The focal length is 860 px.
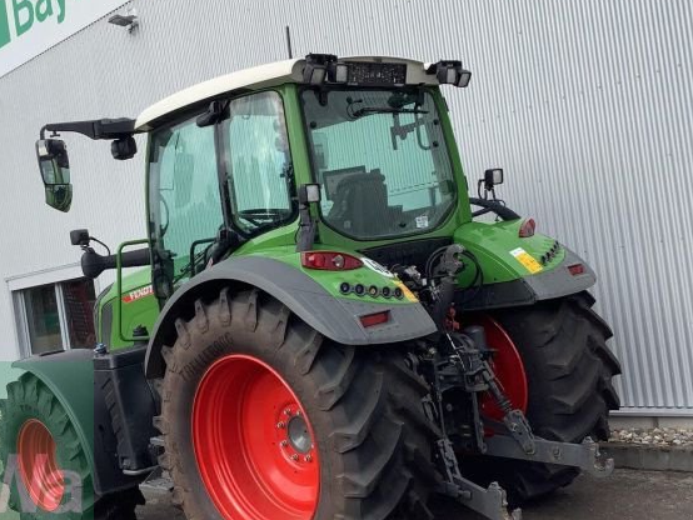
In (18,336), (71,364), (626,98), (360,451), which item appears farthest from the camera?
(18,336)

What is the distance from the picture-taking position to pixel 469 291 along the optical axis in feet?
15.6

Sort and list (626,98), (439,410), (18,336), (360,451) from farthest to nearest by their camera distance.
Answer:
1. (18,336)
2. (626,98)
3. (439,410)
4. (360,451)

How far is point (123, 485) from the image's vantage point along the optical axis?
16.3 feet

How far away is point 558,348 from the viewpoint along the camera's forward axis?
4.58 metres

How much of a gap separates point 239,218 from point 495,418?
1748 mm

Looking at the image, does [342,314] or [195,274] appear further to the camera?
[195,274]

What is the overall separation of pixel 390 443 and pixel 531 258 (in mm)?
1603

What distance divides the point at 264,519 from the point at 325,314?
1224 mm

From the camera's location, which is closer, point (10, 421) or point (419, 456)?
point (419, 456)

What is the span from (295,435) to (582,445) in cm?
136

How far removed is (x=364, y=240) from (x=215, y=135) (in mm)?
977

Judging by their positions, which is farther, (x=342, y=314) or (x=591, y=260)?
(x=591, y=260)

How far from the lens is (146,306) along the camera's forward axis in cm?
521

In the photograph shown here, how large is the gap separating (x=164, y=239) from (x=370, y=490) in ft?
7.05

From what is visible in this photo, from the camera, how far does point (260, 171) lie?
4.32 metres

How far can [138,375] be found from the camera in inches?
198

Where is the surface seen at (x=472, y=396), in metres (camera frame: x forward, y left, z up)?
(4.27, -0.62, -0.68)

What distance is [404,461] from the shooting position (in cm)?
354

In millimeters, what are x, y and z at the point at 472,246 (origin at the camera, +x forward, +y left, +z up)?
(4708, -685, 71)

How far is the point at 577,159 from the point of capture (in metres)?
6.47

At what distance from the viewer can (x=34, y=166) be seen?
1206 centimetres

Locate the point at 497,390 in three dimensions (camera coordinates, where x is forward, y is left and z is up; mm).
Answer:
(4238, -741, -644)
